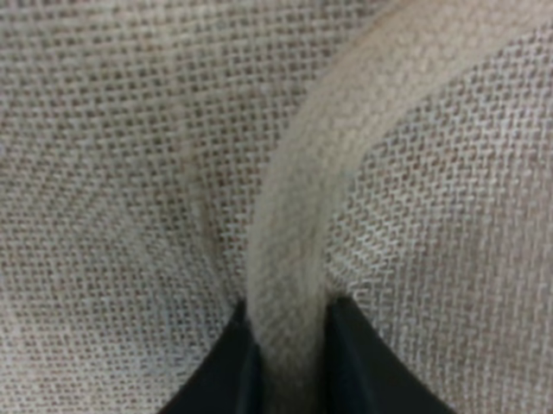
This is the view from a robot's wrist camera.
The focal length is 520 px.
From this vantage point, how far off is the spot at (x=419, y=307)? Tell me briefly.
Looks like 10.8 cm.
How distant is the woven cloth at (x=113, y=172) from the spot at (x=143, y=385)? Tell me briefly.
4.8 cm
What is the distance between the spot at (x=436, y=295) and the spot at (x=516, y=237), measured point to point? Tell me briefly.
Straight line: 1.9 cm.
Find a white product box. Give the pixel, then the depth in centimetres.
There isn't a white product box in this view.
